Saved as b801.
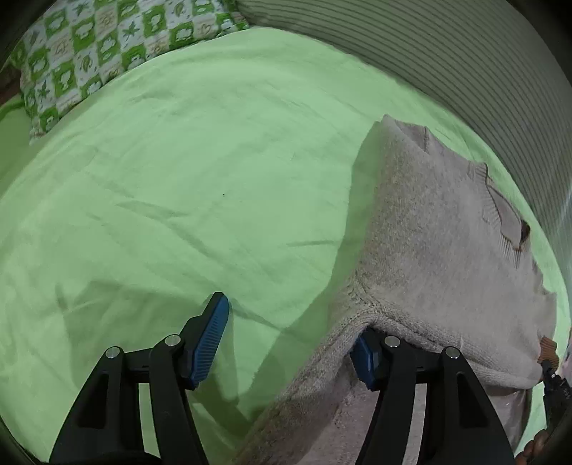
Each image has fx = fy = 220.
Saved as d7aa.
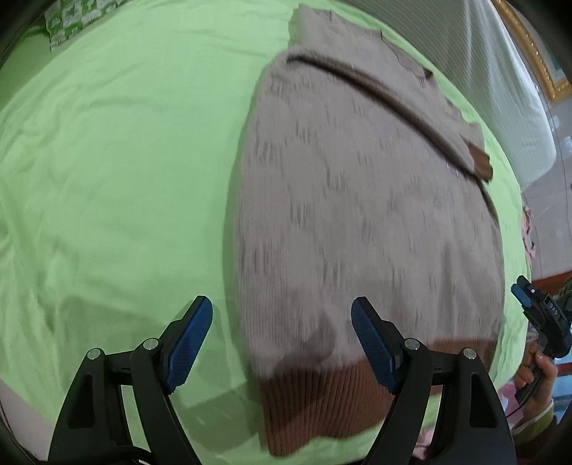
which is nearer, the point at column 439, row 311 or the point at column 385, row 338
The point at column 385, row 338.
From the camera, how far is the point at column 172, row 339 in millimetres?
70 mm.
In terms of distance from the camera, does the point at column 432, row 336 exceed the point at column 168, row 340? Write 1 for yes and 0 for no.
1
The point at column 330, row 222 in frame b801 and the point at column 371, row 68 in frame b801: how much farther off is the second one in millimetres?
73 mm.
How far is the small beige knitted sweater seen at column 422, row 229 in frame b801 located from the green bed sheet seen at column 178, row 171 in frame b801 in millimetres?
165 mm.
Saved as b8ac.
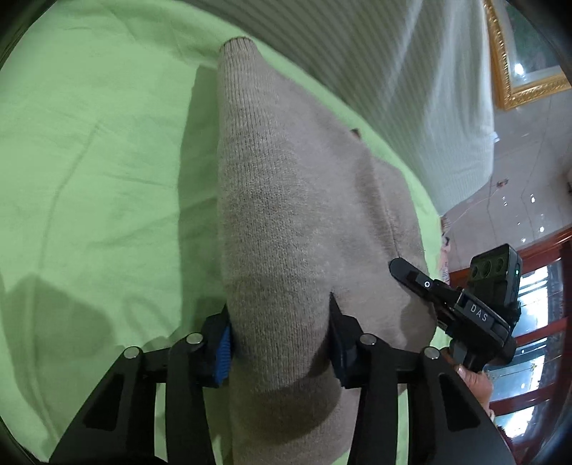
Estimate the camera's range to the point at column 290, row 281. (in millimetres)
88 mm.
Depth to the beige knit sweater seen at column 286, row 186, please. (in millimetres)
99 mm.
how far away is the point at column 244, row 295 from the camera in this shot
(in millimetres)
88 mm.
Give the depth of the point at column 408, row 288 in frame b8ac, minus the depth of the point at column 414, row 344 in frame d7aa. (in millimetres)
122 mm.
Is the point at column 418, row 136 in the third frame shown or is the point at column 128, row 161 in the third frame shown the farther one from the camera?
The point at column 418, row 136 in the third frame shown.
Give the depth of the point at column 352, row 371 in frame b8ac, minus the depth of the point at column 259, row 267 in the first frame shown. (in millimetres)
-59 mm.
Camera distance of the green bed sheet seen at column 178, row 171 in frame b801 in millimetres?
133 mm.
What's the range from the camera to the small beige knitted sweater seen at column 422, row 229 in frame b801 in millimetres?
119 mm.
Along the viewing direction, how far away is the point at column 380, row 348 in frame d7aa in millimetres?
73 mm.
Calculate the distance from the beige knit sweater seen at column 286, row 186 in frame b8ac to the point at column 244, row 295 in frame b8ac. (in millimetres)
52 mm.
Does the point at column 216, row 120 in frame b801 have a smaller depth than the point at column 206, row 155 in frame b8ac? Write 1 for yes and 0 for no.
0
